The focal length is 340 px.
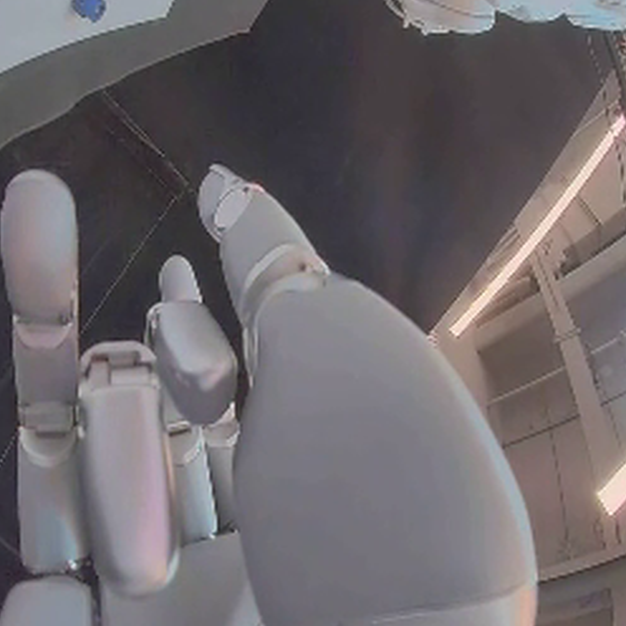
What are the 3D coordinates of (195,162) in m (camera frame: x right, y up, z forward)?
(-0.349, 0.369, 0.952)

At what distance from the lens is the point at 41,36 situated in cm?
16.4

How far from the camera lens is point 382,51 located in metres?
0.927

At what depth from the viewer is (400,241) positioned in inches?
48.47

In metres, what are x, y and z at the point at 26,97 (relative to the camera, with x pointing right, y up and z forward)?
(-0.229, 0.146, 0.193)

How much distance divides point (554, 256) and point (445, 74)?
242.7 cm

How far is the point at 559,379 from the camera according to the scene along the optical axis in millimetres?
2409

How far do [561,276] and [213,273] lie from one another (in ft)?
9.962

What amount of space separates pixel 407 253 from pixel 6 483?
131.8 centimetres

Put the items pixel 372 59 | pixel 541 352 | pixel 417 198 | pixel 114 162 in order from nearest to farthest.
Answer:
1. pixel 114 162
2. pixel 372 59
3. pixel 417 198
4. pixel 541 352

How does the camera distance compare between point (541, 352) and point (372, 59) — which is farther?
point (541, 352)

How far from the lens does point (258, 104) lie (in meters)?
0.942

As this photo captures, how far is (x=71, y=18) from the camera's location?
183mm

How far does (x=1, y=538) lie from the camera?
0.388 m

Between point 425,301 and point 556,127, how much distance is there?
0.815 m

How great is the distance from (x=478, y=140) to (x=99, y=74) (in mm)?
1195

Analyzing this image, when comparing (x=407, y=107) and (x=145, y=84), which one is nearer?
(x=145, y=84)

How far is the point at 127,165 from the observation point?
2.516 feet

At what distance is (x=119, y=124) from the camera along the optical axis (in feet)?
2.528

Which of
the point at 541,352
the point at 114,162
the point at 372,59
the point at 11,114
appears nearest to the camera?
the point at 11,114

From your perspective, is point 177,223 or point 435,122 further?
point 435,122

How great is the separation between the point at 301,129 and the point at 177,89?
38.7 cm

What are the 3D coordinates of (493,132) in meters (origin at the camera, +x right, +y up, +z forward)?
(0.667, 0.526, 1.096)
